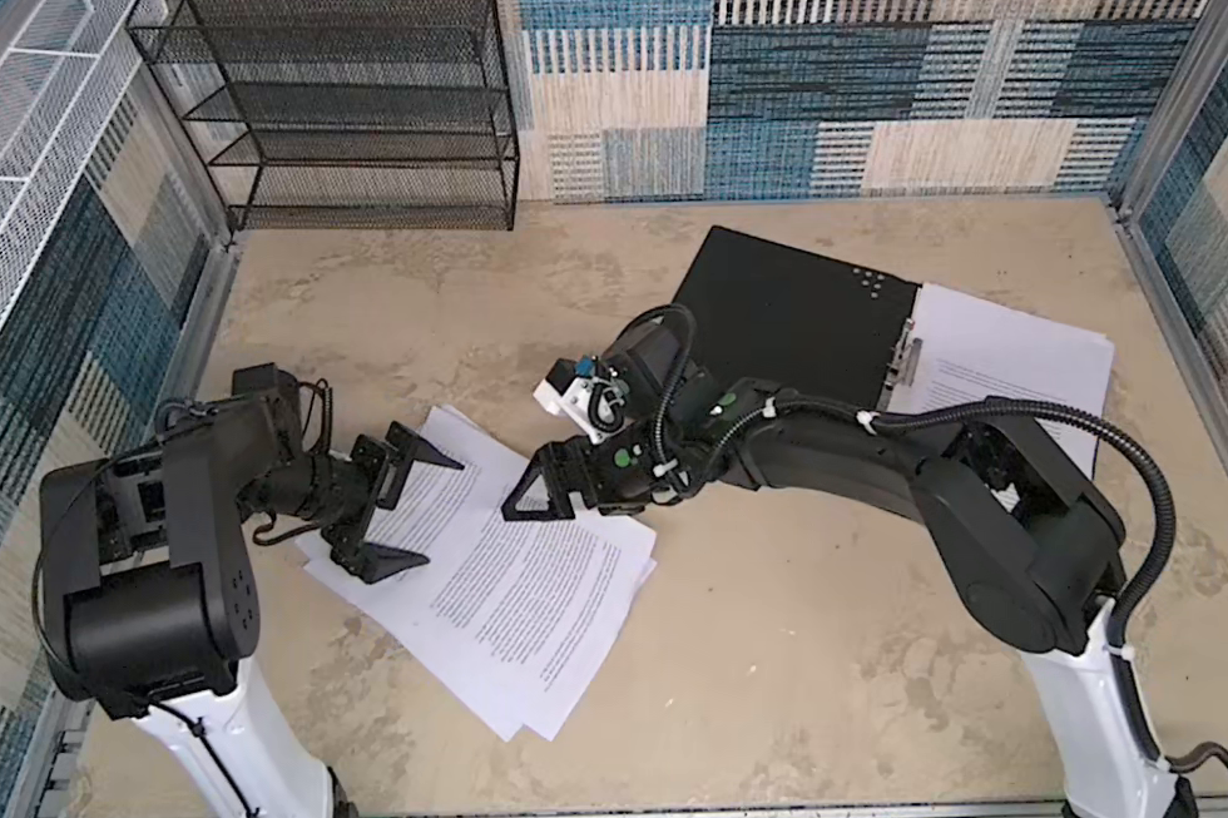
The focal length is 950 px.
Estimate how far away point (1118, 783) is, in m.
0.619
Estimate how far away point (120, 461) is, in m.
0.548
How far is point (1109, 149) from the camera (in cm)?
121.9
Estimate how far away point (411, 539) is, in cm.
95.1
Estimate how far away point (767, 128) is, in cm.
119.0
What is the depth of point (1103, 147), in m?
1.217
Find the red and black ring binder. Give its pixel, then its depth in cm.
(816, 326), 111.4 cm
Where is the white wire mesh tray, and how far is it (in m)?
(88, 36), 0.916 m
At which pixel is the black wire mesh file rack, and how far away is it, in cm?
(327, 88), 112.9 cm
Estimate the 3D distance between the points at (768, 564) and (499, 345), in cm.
39.8
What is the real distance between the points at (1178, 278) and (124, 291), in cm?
124.8
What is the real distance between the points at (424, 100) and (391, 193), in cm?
15.3
